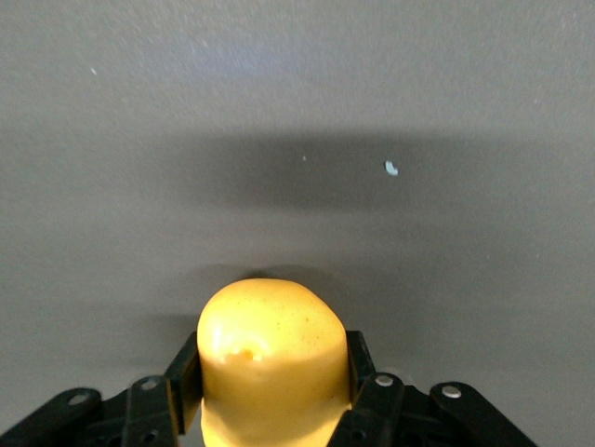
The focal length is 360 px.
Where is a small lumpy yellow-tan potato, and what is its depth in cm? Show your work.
Location: (273, 344)
Edge pixels: (201, 362), (347, 362)
Span in the image = 347 - 201 = 146 px
Physical span ≈ 5.4 cm
Distance from the camera = focal length × physical span / span in the image = 360 × 5.4 / 146 = 13.3 cm
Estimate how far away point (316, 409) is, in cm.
12.8
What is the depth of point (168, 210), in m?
0.15
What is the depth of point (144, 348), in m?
0.17
